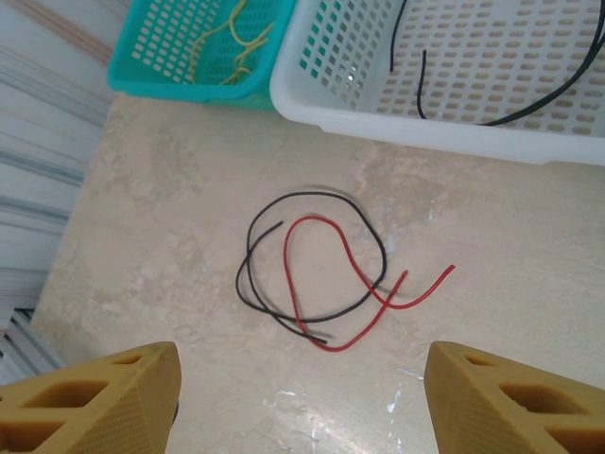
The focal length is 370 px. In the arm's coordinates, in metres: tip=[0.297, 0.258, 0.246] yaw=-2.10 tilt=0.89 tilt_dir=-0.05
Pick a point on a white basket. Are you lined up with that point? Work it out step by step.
White basket: at (501, 54)
Going straight down, the gripper lands at: (452, 343)
Error right in the picture ≈ 0.067 m
Error up in the picture ≈ 0.229 m
Picture right, in the arm's axes = (cos(yaw), sin(yaw)) = (cos(-2.10), sin(-2.10)) = (-0.505, -0.863)
Picture up, in the arm's axes = (-sin(yaw), cos(yaw)) = (0.863, -0.505)
Move = error right * picture right + error up * picture up = 0.067 * (-0.505, -0.863) + 0.229 * (0.863, -0.505) = (0.164, -0.173) m
Goal = tip + move = (0.297, 0.258) + (0.164, -0.173) = (0.461, 0.085) m
Length of the move = sqrt(0.164^2 + (-0.173)^2) = 0.238 m
Lined up (within 0.02 m)? 0.238 >= 0.02, so no
